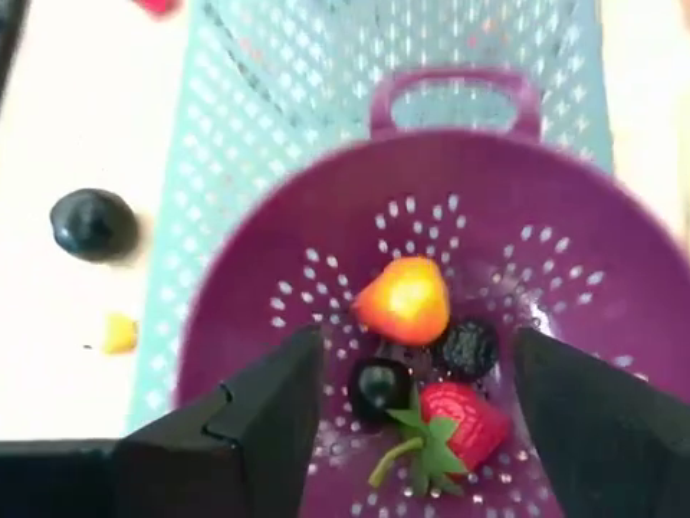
Give me the range from the camera to the purple colander at (489, 301).

171 mm

Give me the range from the camera to pixel (503, 357).

167 mm

Give me the range from the camera to the strawberry at (459, 417).

153 mm

Give me the range from the camera to pixel (477, 452).

150 mm

Give me the range from the camera to pixel (332, 192).

156 mm

Give me the range from the camera to pixel (315, 425).

97 mm

What is the true 3D distance from the strawberry at (459, 417) to pixel (95, 121)?

424 mm

